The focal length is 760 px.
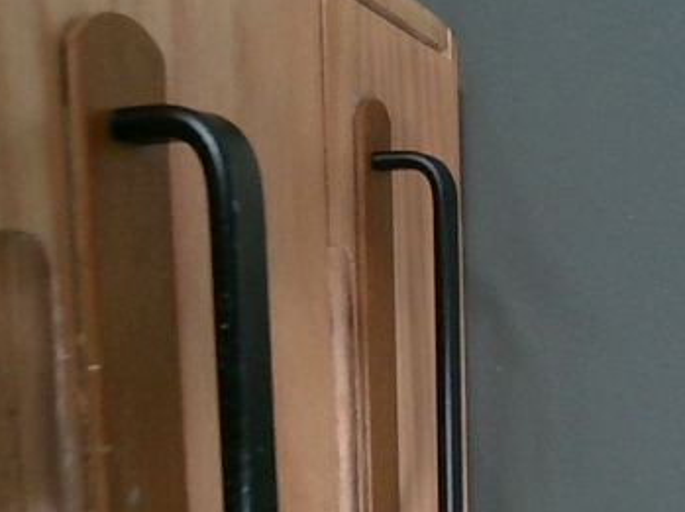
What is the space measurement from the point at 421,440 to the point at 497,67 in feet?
0.683

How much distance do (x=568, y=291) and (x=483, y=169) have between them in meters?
0.082

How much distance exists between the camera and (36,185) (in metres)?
0.155

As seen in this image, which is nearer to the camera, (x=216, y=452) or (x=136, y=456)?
(x=136, y=456)

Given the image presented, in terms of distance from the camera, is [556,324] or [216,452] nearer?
[216,452]

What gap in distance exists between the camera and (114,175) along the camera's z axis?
173mm

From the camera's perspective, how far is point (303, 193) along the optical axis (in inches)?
10.01

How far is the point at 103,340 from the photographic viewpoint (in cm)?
16.7

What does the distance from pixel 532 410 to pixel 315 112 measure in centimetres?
23.6

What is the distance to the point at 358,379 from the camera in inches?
11.37

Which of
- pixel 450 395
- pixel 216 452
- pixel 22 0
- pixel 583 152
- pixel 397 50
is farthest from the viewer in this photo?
pixel 583 152

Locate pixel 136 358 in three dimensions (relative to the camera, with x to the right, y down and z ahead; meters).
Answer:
(-0.047, 0.024, 0.175)

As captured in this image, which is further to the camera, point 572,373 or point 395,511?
point 572,373

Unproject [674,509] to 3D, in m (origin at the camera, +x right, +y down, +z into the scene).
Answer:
(0.176, 0.135, 0.386)

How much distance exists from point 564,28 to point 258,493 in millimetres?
323

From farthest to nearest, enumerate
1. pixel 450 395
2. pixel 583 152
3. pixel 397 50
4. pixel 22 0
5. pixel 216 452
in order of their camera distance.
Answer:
1. pixel 583 152
2. pixel 397 50
3. pixel 450 395
4. pixel 216 452
5. pixel 22 0

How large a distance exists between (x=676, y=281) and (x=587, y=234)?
0.168 ft

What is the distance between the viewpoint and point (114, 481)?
167 mm

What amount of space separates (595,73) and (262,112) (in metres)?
0.230

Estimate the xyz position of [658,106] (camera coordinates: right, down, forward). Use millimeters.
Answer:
(161, -76, 381)

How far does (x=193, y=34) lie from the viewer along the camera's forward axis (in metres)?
0.205

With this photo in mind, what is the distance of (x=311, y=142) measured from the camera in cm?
26.2

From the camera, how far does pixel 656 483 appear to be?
389 millimetres
